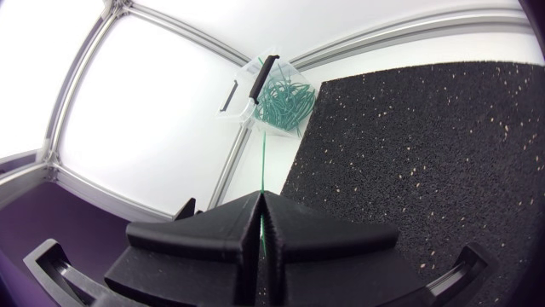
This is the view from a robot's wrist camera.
**Question:** Is the point at x=140, y=27 less than 17 inches out from the lens? (yes/no)
**Answer:** No

**Question:** From the camera, how far is the point at x=360, y=47? Answer in a sentence.
**Answer:** It's 15.2 inches away.

**Question:** Estimate the camera's range to the point at x=132, y=154. Answer in a sentence.
**Answer:** That's 24.1 inches.

**Question:** camera-to-point at x=315, y=96 minus camera-to-point at x=255, y=198? Tell me briefly.
**Answer:** About 15.8 inches.

**Question:** closest to cam between the point at x=198, y=89 and the point at x=288, y=165? Tell me briefly.
**Answer:** Looks like the point at x=288, y=165.

**Question:** how far is the point at x=140, y=27 from the point at x=255, y=198 in real life
Tell me briefly.
**Answer:** Around 33.3 inches, point to point.

